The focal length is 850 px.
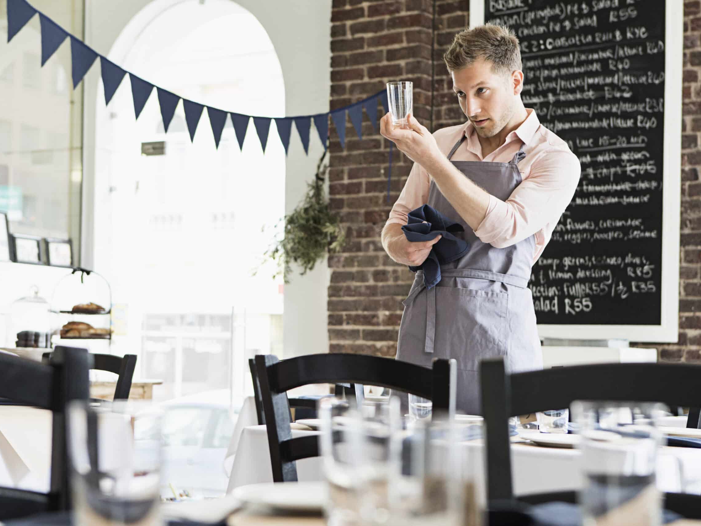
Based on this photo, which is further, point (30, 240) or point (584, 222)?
point (30, 240)

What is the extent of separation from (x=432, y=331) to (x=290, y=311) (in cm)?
247

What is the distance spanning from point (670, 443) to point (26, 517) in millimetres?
1330

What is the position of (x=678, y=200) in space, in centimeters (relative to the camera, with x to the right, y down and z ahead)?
(143, -27, 368)

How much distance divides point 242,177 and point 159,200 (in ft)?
2.97

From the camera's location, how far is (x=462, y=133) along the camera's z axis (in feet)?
7.22

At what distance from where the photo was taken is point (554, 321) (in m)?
3.91

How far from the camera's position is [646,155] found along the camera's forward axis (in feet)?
12.3

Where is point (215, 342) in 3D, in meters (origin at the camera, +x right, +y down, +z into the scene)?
(-1.16, 0.68, 7.27)

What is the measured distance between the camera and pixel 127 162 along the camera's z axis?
5.50 m

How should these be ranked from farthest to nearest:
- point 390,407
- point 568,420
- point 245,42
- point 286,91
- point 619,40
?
point 245,42 → point 286,91 → point 619,40 → point 568,420 → point 390,407

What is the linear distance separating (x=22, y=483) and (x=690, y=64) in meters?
3.16

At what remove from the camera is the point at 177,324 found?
26.1 ft

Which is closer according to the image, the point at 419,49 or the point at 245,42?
the point at 419,49

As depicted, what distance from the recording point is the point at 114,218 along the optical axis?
542 cm

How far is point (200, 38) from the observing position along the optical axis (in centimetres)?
757

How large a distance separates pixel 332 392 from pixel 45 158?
2.51 metres

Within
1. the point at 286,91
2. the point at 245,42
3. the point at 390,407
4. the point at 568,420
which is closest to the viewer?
the point at 390,407

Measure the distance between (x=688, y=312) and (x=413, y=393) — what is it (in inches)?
109

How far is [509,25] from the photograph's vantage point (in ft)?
13.5

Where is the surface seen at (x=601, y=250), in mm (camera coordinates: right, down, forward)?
(1136, -58, 3824)

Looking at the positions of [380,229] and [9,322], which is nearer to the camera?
[380,229]

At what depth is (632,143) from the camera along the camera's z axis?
12.4 ft
